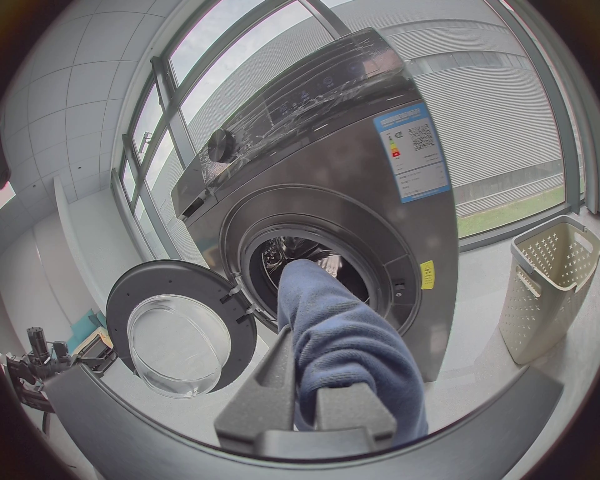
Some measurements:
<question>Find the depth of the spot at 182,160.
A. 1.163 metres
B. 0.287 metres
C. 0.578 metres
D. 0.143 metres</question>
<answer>A</answer>
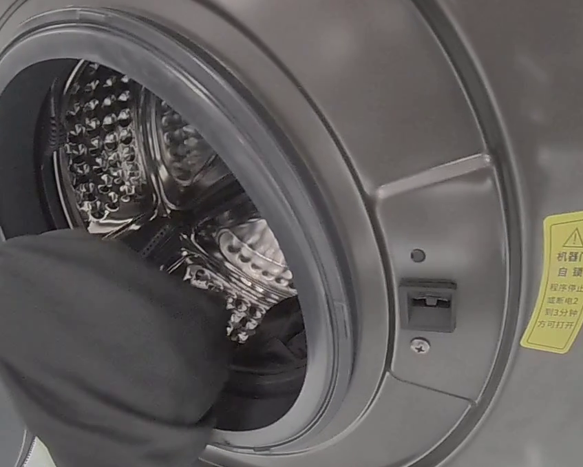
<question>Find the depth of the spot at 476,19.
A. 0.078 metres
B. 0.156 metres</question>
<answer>A</answer>
